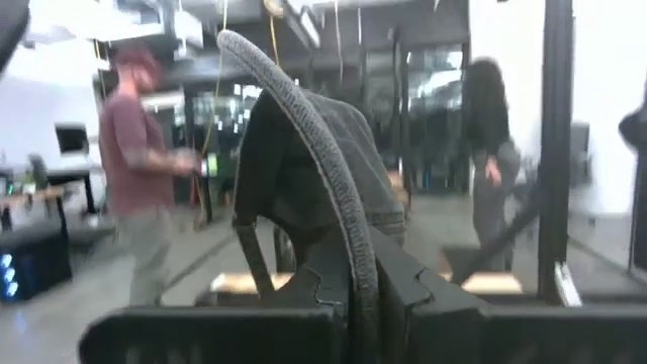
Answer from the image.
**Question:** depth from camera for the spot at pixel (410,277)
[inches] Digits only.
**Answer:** 2.8

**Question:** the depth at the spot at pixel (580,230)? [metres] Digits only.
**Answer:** 3.123

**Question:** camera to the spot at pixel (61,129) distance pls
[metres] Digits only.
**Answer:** 3.491

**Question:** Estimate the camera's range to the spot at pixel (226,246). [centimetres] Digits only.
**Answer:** 360.9

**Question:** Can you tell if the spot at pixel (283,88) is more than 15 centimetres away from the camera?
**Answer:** No.

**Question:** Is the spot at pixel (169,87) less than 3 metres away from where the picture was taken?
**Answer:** No.

